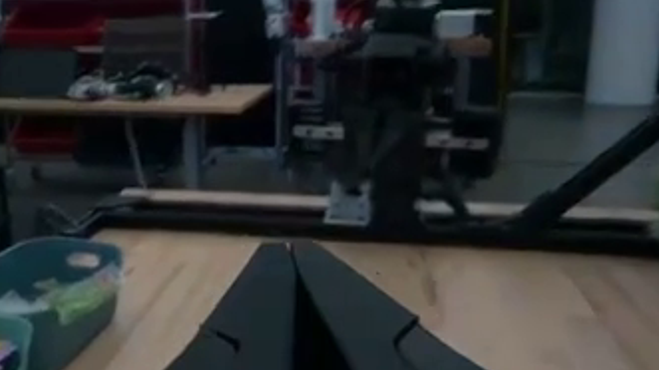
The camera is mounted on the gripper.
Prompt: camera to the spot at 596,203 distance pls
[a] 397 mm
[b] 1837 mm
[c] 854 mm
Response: [c] 854 mm

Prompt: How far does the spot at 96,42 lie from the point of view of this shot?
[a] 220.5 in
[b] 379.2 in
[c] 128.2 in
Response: [c] 128.2 in

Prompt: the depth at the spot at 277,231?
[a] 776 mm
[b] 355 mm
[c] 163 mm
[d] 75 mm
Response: [a] 776 mm

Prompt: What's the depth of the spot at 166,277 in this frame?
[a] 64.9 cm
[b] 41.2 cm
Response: [a] 64.9 cm

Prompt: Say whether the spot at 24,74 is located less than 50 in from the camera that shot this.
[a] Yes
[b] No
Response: [b] No

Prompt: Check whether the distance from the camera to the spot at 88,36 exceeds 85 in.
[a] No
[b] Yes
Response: [b] Yes

